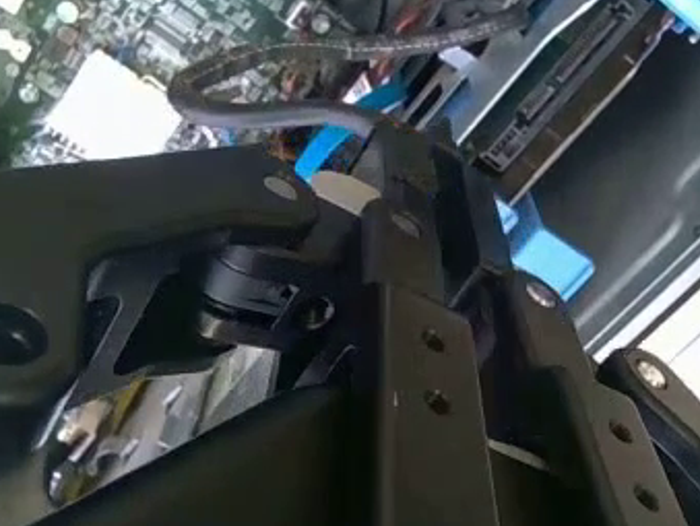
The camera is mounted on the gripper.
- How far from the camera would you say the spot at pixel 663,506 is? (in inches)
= 3.3
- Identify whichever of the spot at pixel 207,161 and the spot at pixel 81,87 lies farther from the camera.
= spot at pixel 81,87
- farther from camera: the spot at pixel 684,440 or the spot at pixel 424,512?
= spot at pixel 684,440
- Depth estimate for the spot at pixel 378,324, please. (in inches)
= 3.6
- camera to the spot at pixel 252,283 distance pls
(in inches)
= 4.3
